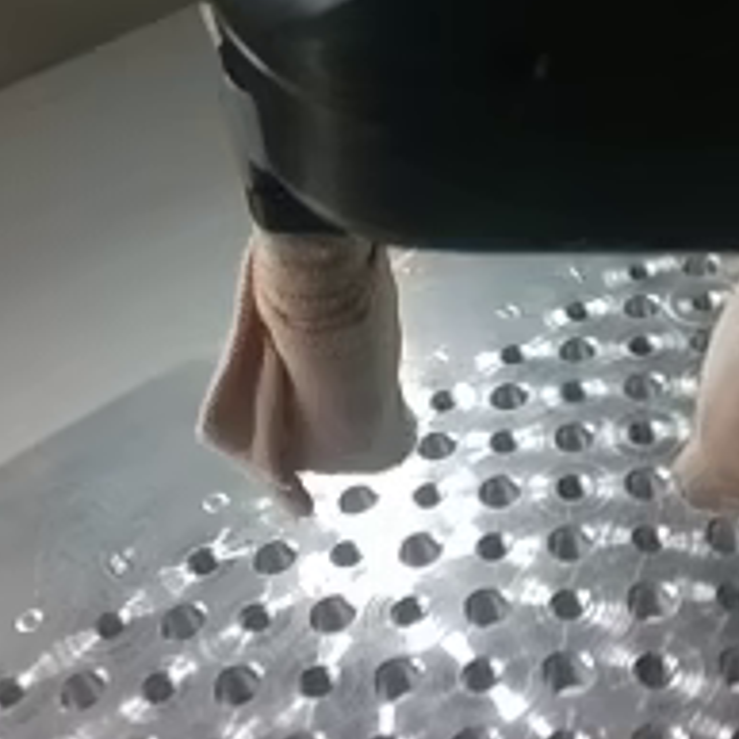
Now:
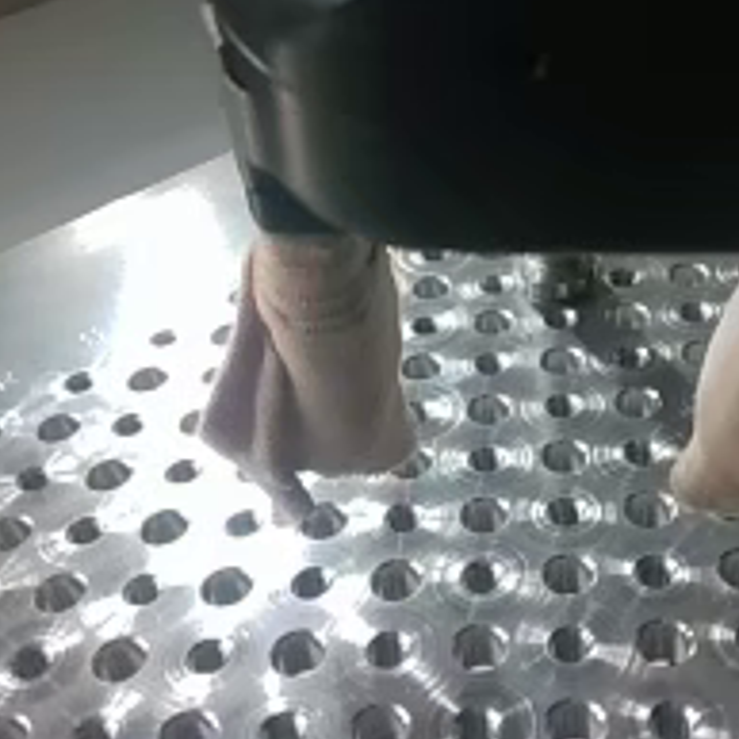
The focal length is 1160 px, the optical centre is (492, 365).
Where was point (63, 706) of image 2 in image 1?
out of view
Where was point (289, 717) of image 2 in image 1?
out of view
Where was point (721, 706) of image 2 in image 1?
out of view
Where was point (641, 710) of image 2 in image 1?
out of view
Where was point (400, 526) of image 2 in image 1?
[732, 608]
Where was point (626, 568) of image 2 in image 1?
out of view
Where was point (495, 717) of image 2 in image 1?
out of view
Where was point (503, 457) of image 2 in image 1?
out of view
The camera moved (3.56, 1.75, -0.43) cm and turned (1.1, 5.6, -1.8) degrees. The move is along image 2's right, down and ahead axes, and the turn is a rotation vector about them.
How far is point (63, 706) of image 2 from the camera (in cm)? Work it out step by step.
Same point in image 1: out of view, so can't triangulate
Estimated depth ≈ 17.8 cm
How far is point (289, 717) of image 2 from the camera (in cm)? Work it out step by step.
Same point in image 1: out of view, so can't triangulate
Estimated depth ≈ 17.3 cm
